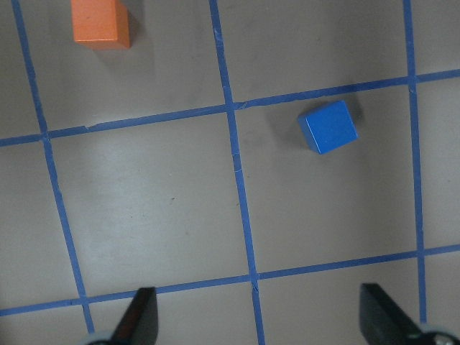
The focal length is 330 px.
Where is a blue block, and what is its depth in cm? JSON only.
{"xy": [328, 127], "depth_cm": 39.0}
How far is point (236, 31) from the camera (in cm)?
41.9
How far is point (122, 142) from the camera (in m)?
0.44
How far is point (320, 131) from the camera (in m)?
0.39
